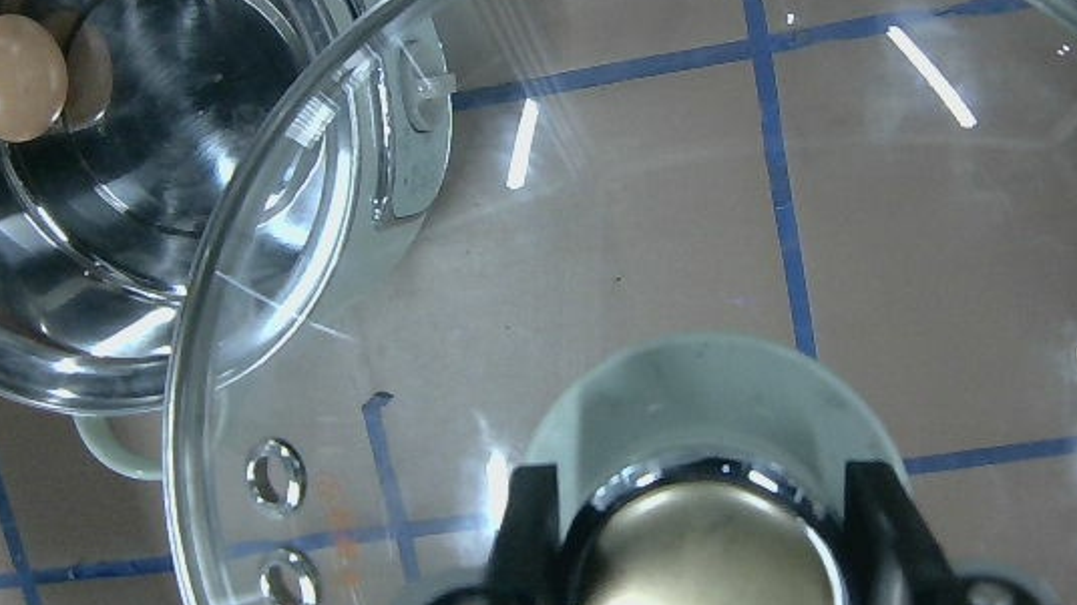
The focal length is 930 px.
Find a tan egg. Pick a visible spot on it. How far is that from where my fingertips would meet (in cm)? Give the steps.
Where the fingertips would meet: pixel (702, 522), depth ≈ 16.0 cm
Tan egg: pixel (27, 77), depth ≈ 42.6 cm
Ahead = object depth − fingertip depth = 42.6 − 16.0 = 26.6 cm
Right of the fingertips ≈ -29.3 cm
Down from the fingertips ≈ -10.4 cm
Total distance = √(ahead² + right² + down²) = √(26.6² + (-29.3)² + (-10.4)²) = 40.9 cm
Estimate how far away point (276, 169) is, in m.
0.206
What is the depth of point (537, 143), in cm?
47.4
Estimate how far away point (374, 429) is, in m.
0.402
